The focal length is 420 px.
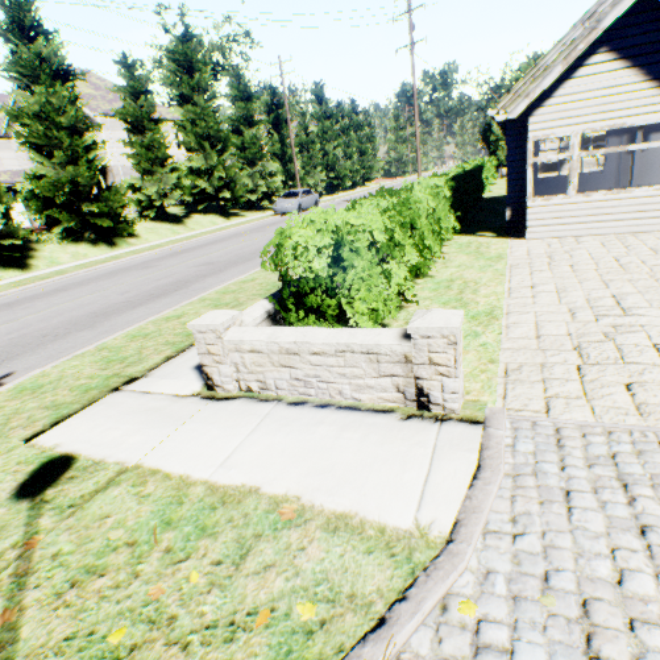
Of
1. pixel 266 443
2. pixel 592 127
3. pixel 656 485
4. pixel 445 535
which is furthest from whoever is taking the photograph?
pixel 592 127

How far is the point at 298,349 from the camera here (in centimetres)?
439

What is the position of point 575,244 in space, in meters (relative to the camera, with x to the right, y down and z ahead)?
(5.91, -2.07, 10.04)

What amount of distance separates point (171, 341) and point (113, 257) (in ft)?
48.1

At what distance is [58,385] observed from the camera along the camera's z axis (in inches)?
231

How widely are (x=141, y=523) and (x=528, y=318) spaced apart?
17.8 feet

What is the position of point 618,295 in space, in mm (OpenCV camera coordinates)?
(4468, -536, 6446)

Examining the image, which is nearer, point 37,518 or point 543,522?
point 543,522

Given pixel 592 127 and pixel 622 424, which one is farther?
pixel 592 127

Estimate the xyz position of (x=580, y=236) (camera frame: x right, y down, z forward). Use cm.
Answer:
(646, -242, 1073)

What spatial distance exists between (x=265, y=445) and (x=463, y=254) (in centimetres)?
837

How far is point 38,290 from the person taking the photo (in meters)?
14.2

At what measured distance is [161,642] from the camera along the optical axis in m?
2.29

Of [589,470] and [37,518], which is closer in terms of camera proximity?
[589,470]

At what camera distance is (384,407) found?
4188 mm

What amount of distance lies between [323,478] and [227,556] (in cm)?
89

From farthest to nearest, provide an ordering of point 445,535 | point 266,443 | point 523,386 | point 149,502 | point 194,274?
point 194,274, point 523,386, point 266,443, point 149,502, point 445,535

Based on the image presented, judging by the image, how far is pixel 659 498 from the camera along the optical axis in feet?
9.04

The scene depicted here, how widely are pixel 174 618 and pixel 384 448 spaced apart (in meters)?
1.88

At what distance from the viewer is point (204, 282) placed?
11714 mm

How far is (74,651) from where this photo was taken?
2.31 meters

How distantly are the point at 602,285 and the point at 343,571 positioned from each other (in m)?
6.72

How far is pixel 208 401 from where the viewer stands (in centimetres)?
482
